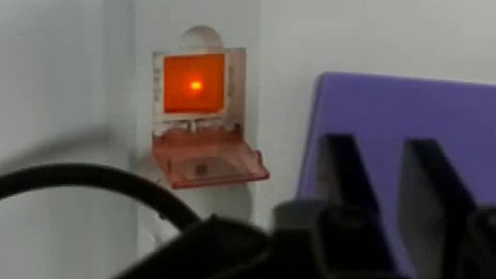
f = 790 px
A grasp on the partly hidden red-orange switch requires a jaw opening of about 0.8 inches.
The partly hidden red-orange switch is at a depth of 10.5 inches.
